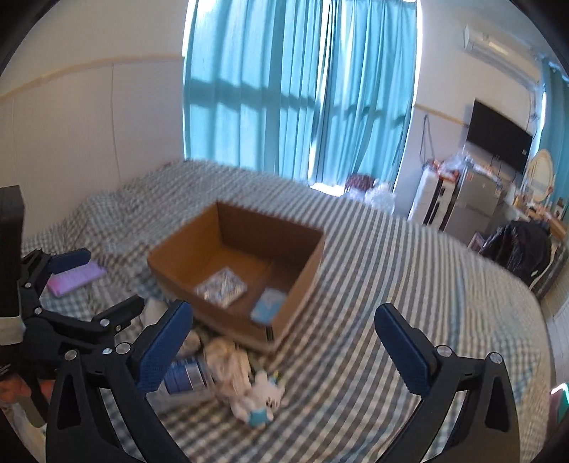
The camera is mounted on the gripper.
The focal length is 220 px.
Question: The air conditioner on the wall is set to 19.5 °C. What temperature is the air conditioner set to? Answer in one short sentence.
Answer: The air conditioner is set to 19.5 °C.

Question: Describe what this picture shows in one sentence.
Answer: A black gripper is in front of a bed with a grey and white patterned cover and an open brown box holding small packs, in a room with blue curtains.

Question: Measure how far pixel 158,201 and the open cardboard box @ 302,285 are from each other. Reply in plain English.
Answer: About 550 mm, straight-line.

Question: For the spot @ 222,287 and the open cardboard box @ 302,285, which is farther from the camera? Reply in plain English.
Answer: The spot @ 222,287 sits farther back.

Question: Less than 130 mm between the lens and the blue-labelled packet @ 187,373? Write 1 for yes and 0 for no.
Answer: 0

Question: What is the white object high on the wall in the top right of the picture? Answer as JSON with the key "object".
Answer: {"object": "air conditioner"}

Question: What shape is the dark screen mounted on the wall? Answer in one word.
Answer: Rectangular

